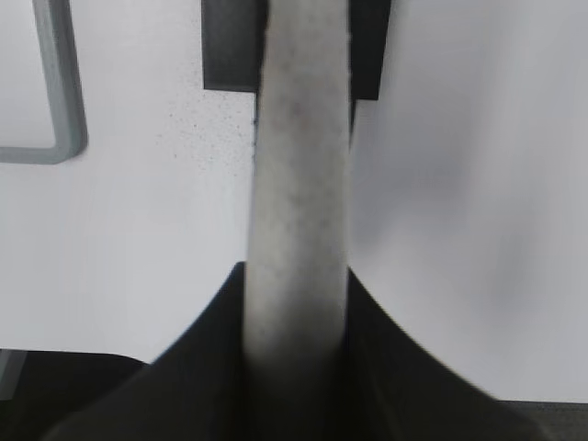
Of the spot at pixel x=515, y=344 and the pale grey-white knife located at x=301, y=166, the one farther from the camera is the spot at pixel x=515, y=344.
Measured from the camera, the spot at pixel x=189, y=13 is 0.187 m away.
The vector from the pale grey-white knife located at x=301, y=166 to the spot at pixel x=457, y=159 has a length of 0.157 m.
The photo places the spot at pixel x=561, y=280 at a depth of 0.249 m.
